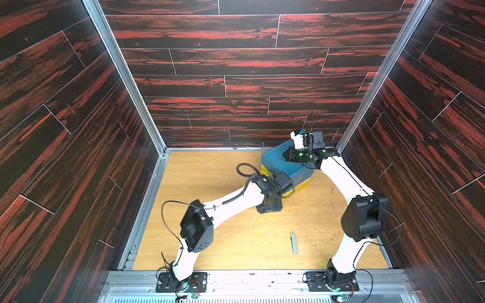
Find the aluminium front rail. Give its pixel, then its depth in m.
(386, 285), 0.754 m
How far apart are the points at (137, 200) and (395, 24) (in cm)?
140.3
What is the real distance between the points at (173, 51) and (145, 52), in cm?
12.5
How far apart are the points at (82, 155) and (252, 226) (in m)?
0.74
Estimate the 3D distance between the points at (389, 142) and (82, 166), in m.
1.24
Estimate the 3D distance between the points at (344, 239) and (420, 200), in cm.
37.8
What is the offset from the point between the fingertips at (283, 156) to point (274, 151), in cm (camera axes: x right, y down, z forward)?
-4.1, -2.5, 1.5
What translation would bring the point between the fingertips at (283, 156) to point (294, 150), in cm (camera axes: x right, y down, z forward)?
2.8, -2.0, -10.1
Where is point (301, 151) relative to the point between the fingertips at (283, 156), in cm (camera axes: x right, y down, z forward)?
4.8, -1.0, -12.9
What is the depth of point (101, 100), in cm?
73.5
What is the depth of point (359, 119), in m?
1.05
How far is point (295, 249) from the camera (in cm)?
83.5
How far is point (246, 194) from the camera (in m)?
0.55
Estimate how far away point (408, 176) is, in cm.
74.4
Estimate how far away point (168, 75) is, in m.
0.88
